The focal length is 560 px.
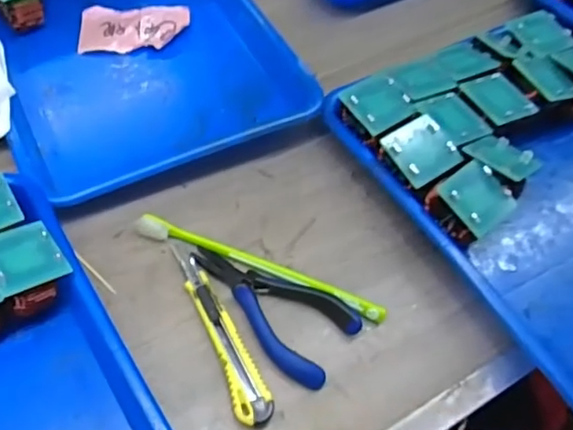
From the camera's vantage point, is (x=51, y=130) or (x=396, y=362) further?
(x=51, y=130)

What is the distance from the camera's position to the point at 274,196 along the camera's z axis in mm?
456

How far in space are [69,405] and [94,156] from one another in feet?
0.681

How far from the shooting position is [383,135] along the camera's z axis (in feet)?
1.488

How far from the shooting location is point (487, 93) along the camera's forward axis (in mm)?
499

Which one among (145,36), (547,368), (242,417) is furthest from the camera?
(145,36)

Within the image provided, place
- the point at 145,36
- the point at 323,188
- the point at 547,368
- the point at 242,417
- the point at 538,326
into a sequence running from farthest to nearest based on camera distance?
the point at 145,36 → the point at 323,188 → the point at 538,326 → the point at 547,368 → the point at 242,417

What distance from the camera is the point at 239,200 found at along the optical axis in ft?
1.466

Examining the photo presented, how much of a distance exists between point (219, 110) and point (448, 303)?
24.3 centimetres

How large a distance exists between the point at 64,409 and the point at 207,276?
13.3 centimetres

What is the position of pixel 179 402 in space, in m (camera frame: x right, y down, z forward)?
(-0.070, 0.122, 0.345)

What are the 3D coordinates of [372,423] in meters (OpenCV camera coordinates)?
(0.053, 0.134, 0.360)

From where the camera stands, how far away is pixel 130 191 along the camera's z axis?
17.23 inches

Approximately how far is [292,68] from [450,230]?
191 millimetres

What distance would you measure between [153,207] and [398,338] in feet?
0.674

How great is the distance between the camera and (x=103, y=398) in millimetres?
333

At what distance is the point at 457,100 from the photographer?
0.488 meters

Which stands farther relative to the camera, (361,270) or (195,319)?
(361,270)

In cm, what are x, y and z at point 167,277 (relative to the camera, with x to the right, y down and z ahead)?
(-8.7, 4.6, 39.3)

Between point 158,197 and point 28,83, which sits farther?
point 28,83

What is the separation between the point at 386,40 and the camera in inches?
24.16

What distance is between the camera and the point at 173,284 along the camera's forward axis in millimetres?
391

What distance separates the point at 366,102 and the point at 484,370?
0.219 meters
